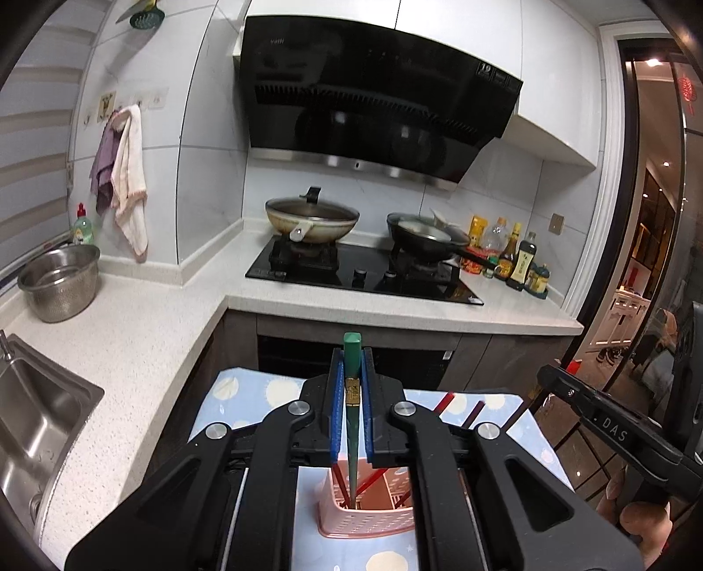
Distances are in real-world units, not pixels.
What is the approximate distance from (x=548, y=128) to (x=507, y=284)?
701 mm

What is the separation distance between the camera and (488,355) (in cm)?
80.7

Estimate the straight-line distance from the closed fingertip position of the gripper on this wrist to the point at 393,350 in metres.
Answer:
0.655

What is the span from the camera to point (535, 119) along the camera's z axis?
643 mm

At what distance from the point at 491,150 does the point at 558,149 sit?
35.1 centimetres

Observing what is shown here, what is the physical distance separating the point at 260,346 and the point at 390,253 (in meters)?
0.670

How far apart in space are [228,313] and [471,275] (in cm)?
96.0

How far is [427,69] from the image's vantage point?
588 mm

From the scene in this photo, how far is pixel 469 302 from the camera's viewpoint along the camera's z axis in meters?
0.819

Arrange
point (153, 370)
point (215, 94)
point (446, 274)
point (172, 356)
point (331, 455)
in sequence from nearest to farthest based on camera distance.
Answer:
point (331, 455), point (153, 370), point (172, 356), point (215, 94), point (446, 274)

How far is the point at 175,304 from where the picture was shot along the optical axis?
53.1 centimetres

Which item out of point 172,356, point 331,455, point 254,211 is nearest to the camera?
point 331,455

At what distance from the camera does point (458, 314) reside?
74.0 centimetres

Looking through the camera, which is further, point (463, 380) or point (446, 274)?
point (446, 274)

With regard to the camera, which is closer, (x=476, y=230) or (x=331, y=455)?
(x=331, y=455)

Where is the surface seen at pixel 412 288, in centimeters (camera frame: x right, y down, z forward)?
(19.0, 1.0, 84.4)

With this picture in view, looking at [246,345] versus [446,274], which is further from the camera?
[446,274]

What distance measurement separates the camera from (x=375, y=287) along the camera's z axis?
79.6 cm

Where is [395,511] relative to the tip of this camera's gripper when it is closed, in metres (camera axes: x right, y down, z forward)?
(0.039, 0.170, 0.049)

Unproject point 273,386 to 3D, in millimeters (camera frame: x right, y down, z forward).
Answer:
(-143, 183, 451)

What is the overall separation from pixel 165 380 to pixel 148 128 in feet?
1.875

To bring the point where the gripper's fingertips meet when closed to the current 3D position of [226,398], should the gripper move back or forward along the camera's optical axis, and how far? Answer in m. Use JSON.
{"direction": "forward", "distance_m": 0.278}

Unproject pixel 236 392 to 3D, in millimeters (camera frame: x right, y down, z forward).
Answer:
(-206, 191, 424)

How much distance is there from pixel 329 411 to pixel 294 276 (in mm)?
712

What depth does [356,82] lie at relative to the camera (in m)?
0.637

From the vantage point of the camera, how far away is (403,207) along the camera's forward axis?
1156 millimetres

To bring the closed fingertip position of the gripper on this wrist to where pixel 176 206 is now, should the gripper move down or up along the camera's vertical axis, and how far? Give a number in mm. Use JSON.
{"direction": "up", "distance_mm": 223}
